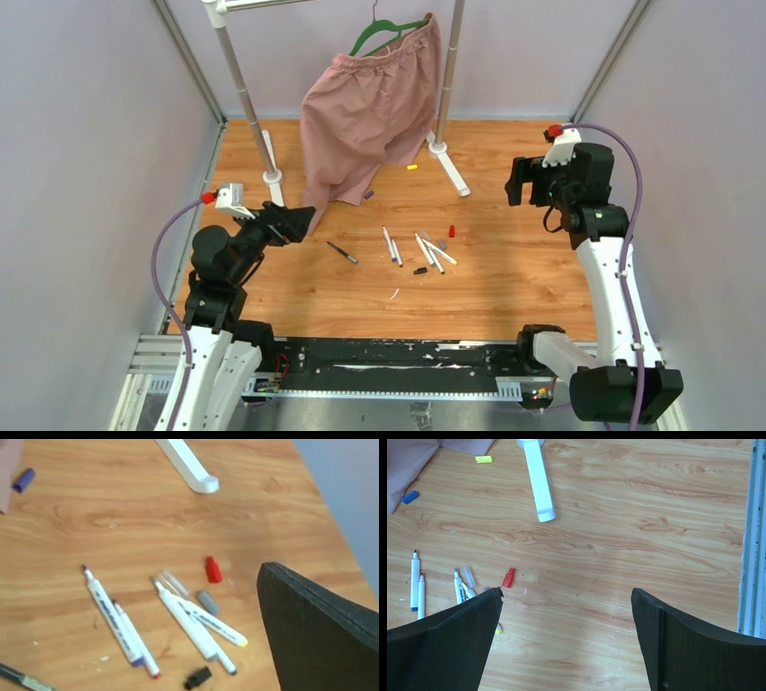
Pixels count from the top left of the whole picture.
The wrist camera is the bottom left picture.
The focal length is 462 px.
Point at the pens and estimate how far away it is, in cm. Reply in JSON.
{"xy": [111, 613], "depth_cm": 45.1}
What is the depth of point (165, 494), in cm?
60.6
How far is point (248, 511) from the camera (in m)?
0.699
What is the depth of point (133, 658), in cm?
44.0
